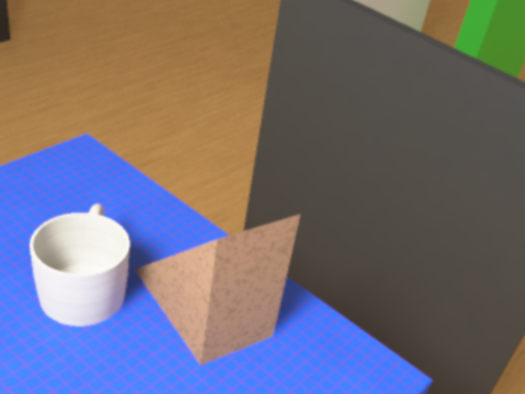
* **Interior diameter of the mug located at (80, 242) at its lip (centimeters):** 7.8
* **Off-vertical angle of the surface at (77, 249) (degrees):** 4
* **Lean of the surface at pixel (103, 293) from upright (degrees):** 3
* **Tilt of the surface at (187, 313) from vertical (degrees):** 0
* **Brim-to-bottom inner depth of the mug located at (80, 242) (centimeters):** 6.0
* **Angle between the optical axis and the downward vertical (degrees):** 53
